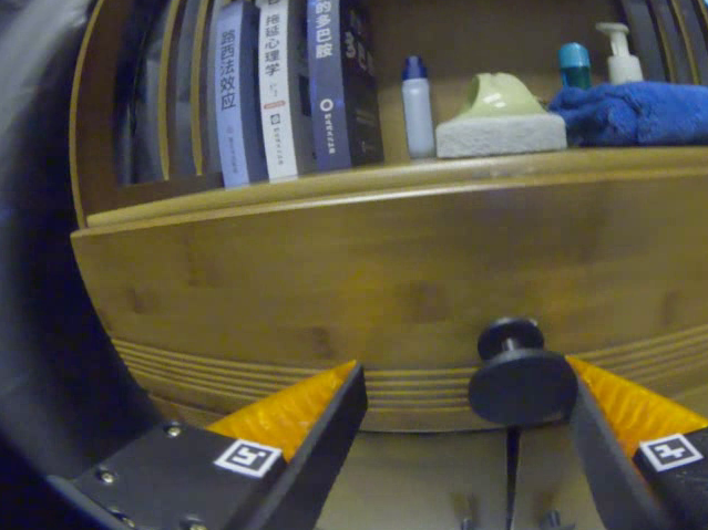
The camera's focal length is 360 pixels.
| farther item, the small white bottle seen at 419,108 vs the grey block seen at 502,127 | The small white bottle |
| farther item, the folded blue towel seen at 676,114 vs the round dark knob seen at 520,378 | The folded blue towel |
| farther item, the countertop shelf seen at 455,170 vs the spot at pixel 367,10 | The spot at pixel 367,10 |
| the spot at pixel 452,388 distance from viewpoint | 14.9 centimeters |
